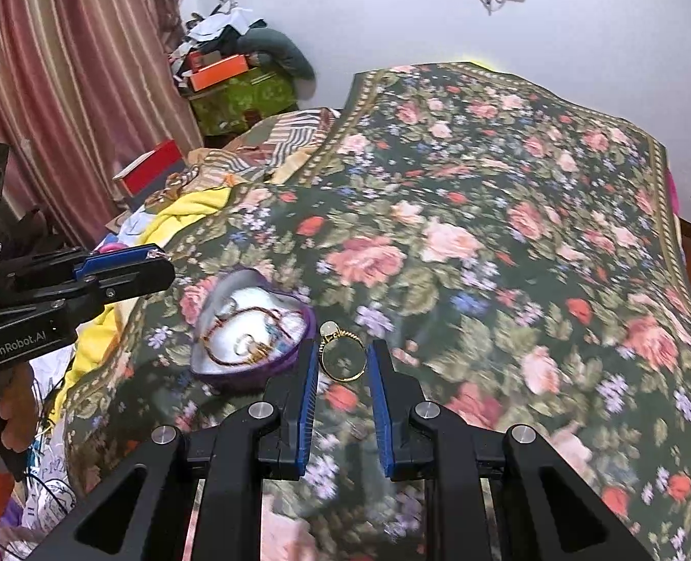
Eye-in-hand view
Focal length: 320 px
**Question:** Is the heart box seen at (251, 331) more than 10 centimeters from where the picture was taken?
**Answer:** yes

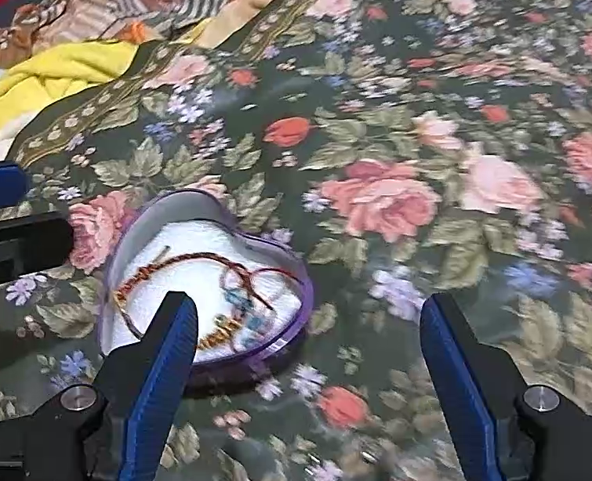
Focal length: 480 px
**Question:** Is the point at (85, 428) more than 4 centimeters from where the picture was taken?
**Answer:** yes

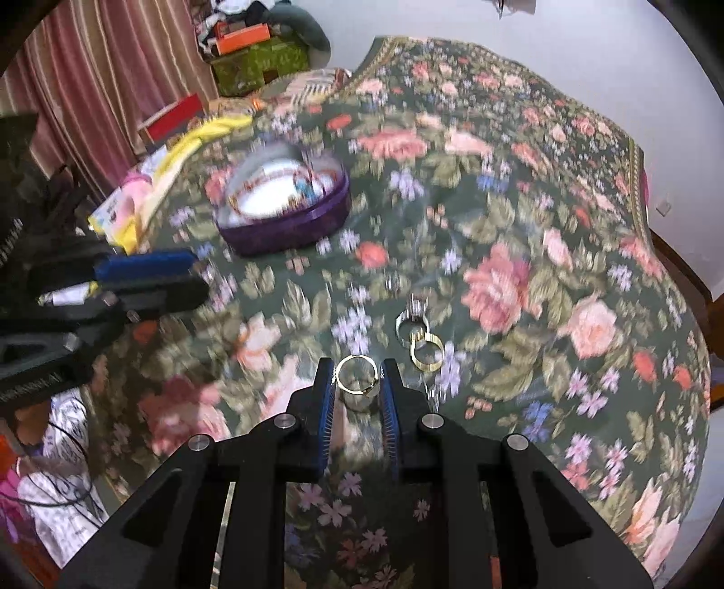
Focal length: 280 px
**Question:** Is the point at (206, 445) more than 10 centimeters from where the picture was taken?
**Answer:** no

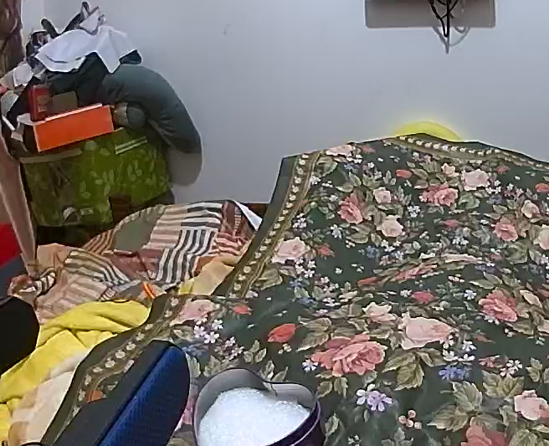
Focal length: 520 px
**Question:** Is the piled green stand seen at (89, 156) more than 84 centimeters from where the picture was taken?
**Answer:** yes

